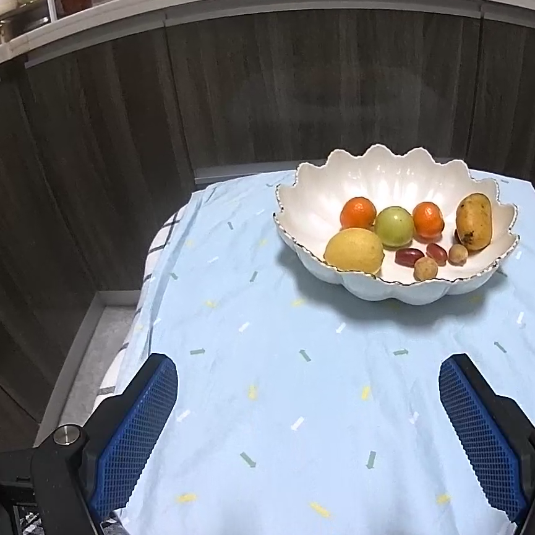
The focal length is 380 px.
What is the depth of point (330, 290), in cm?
40.5
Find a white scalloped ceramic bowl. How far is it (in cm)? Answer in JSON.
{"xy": [310, 205], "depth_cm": 48.3}
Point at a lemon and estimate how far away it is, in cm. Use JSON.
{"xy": [351, 250], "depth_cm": 37.7}
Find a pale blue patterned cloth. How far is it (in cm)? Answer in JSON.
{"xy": [307, 490], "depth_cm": 24.0}
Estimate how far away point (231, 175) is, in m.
0.763
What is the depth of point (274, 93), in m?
0.662
